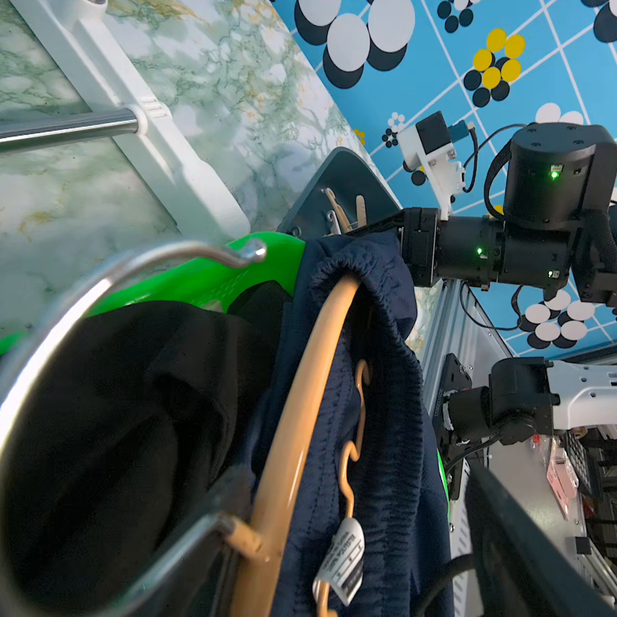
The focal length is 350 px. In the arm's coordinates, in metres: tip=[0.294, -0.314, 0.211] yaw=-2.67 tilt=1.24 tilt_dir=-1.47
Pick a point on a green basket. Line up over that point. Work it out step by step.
Green basket: at (203, 284)
Spot straight below the gripper: (115, 520)
Gap right in the picture: about -0.019 m (measured in the arm's xy plane; from this camera angle, the point appears right of the landing spot)
Gap up in the picture: about 0.105 m
Picture right, in the arm's axes = (cos(yaw), sin(yaw)) = (cos(-2.67), sin(-2.67)) = (-0.891, -0.454)
Picture up, in the arm's axes = (-sin(yaw), cos(yaw)) = (0.454, -0.891)
Move = gap right * picture right + gap up * picture up = -0.019 * (-0.891, -0.454) + 0.105 * (0.454, -0.891) = (0.065, -0.085) m
New position = tip + move = (0.294, -0.314) + (0.065, -0.085) = (0.359, -0.399) m
Length of the move = sqrt(0.065^2 + (-0.085)^2) = 0.107 m
Lined up already (within 0.02 m)? 0.107 >= 0.02, so no
